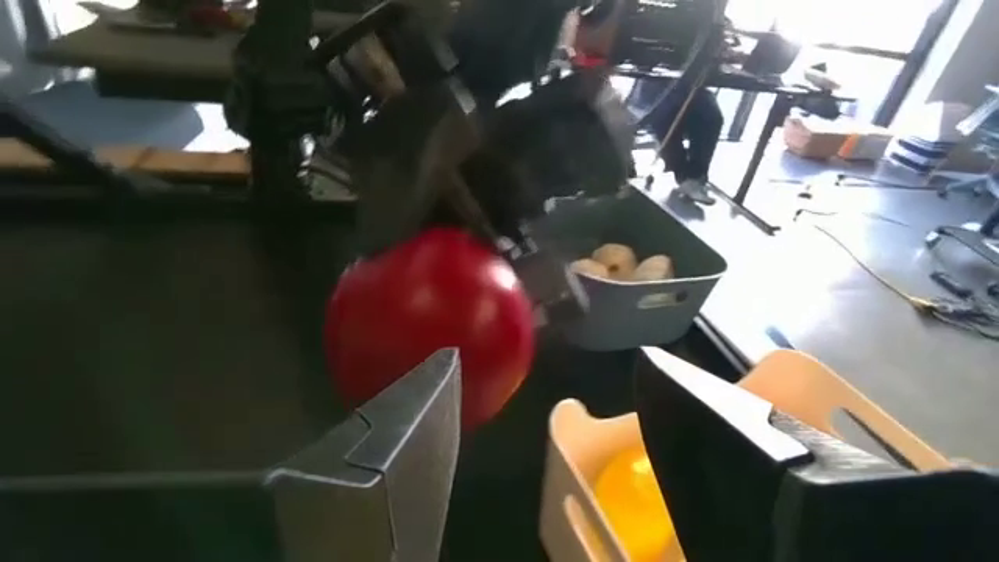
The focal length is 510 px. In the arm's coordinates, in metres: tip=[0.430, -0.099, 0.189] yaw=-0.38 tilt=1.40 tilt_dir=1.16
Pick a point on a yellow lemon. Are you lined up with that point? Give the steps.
Yellow lemon: at (626, 490)
Spot straight below the gripper: below the picture
Error right in the picture ≈ 0.073 m
Error up in the picture ≈ 0.084 m
Picture right, in the arm's axes = (cos(yaw), sin(yaw)) = (cos(-0.38), sin(-0.38)) = (0.929, -0.371)
Picture up, in the arm's axes = (-sin(yaw), cos(yaw)) = (0.371, 0.929)
Move = error right × picture right + error up × picture up = 0.073 × (0.929, -0.371) + 0.084 × (0.371, 0.929) = (0.099, 0.051) m
Goal = tip + move = (0.430, -0.099) + (0.099, 0.051) = (0.529, -0.048) m
Length of the move = √(0.099² + 0.051²) = 0.111 m
Lined up (within 0.02 m)? 0.111 ≥ 0.02, so no
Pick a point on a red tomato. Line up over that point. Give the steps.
Red tomato: at (431, 297)
Spot straight below the gripper: below the picture
Error right in the picture ≈ -0.032 m
Error up in the picture ≈ 0.051 m
Picture right, in the arm's axes = (cos(yaw), sin(yaw)) = (cos(-0.38), sin(-0.38)) = (0.929, -0.371)
Picture up, in the arm's axes = (-sin(yaw), cos(yaw)) = (0.371, 0.929)
Move = error right × picture right + error up × picture up = -0.032 × (0.929, -0.371) + 0.051 × (0.371, 0.929) = (-0.011, 0.059) m
Goal = tip + move = (0.430, -0.099) + (-0.011, 0.059) = (0.419, -0.040) m
Length of the move = √((-0.011)² + 0.059²) = 0.060 m
Lined up to begin with (within 0.02 m)? 0.060 ≥ 0.02, so no
